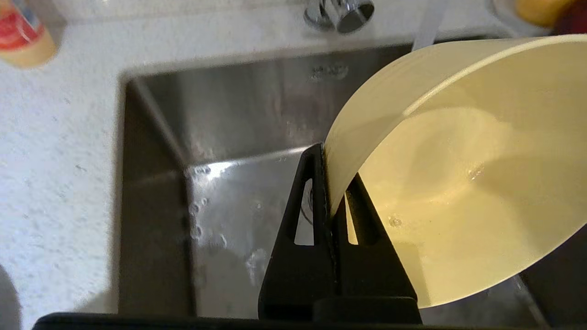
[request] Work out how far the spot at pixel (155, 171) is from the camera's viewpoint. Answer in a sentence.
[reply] In this image, the depth of the spot at pixel (155, 171) is roughly 37.6 centimeters.
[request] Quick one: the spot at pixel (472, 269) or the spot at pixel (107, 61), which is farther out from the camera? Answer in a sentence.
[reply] In this photo, of the spot at pixel (107, 61) and the spot at pixel (472, 269), the more distant one is the spot at pixel (107, 61).
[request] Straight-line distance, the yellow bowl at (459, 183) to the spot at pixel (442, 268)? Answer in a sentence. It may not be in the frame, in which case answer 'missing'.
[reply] The distance of the yellow bowl at (459, 183) from the spot at pixel (442, 268) is about 4.8 centimeters.
